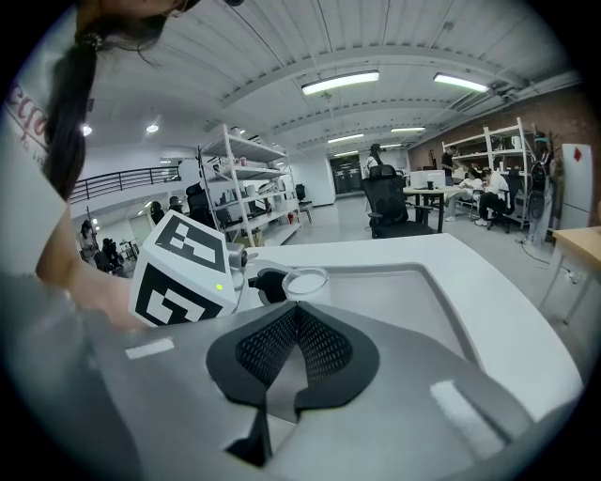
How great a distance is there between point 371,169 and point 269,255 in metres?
1.505

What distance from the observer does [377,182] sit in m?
1.391

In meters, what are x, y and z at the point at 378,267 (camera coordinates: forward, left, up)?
(0.247, -0.149, -0.055)

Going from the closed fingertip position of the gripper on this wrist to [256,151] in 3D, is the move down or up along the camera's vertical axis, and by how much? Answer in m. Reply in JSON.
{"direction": "up", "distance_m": 1.530}

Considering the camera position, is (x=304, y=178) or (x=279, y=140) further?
(x=304, y=178)

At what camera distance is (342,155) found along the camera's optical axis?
4.993 metres

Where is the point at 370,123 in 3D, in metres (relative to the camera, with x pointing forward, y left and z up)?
(3.498, -2.206, 3.644)

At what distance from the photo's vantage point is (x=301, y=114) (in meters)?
2.767

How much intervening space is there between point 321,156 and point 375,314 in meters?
5.920

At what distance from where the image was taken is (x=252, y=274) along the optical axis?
0.521 ft

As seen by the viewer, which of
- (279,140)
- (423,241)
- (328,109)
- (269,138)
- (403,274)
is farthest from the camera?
(279,140)

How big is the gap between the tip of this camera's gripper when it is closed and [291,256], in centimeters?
31.8

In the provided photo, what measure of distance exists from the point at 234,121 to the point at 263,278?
3182mm

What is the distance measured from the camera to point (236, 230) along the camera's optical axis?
1763 millimetres

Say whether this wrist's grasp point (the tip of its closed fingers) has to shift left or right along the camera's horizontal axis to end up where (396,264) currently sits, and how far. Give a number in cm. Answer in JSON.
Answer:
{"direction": "right", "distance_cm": 18.8}

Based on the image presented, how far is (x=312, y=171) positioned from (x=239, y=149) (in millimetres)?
3907

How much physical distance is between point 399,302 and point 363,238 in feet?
7.552

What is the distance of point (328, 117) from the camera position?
109.65 inches

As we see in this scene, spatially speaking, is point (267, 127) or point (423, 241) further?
point (267, 127)

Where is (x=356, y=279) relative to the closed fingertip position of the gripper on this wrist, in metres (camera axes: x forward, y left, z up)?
(0.137, -0.108, -0.022)

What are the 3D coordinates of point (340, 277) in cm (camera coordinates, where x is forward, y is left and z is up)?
(25.9, -7.5, -7.4)

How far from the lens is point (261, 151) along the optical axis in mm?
2207

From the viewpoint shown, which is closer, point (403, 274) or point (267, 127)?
point (403, 274)

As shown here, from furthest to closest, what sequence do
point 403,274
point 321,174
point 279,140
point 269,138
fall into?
point 321,174, point 279,140, point 269,138, point 403,274

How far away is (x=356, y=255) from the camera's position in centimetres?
34.7

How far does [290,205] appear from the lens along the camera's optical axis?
290.1 cm

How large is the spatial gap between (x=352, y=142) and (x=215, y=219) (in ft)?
18.093
